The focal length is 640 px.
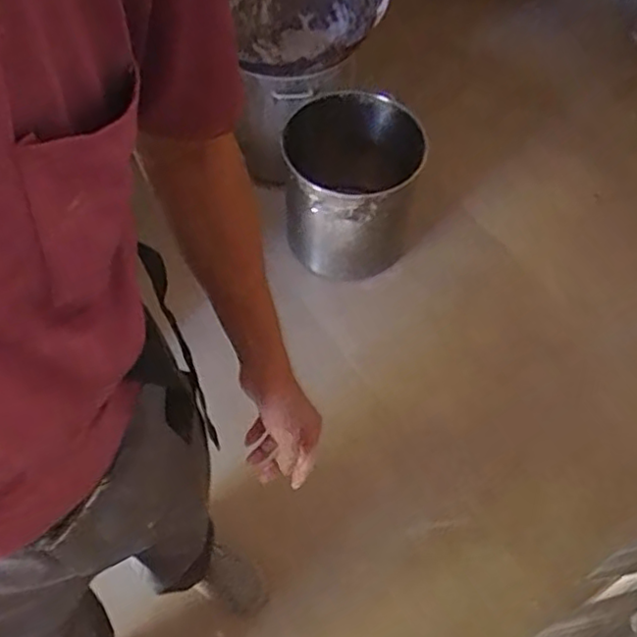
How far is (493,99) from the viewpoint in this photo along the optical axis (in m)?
2.110

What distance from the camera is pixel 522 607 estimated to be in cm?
132.0

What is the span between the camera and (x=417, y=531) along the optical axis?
4.688 ft

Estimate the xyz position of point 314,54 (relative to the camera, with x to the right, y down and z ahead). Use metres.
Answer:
(-0.010, -0.674, 1.643)

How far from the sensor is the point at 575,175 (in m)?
2.026

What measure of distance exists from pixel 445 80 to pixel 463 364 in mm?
994

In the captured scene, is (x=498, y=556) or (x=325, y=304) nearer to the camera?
(x=498, y=556)

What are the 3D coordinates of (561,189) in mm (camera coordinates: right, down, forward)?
(750, -396, 1983)

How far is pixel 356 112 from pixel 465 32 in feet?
2.895

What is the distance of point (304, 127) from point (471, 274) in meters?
0.604

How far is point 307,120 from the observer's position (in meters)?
1.622

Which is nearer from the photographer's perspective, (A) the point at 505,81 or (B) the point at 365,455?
(B) the point at 365,455

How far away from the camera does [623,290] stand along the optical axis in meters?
1.850

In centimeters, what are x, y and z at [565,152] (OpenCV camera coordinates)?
(79.5, -53.3, 206.8)

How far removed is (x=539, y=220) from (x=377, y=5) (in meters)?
0.775

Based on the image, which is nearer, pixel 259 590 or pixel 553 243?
pixel 259 590

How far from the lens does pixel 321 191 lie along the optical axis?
4.699 feet

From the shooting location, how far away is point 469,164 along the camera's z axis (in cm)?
195.8

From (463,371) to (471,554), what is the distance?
0.446 metres

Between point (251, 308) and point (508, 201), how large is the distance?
146.7 cm

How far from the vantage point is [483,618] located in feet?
4.333

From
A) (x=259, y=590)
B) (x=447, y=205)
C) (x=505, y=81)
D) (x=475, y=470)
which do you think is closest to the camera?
(x=259, y=590)

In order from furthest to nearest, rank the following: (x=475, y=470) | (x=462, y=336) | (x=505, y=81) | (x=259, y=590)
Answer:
(x=505, y=81) > (x=462, y=336) > (x=475, y=470) > (x=259, y=590)
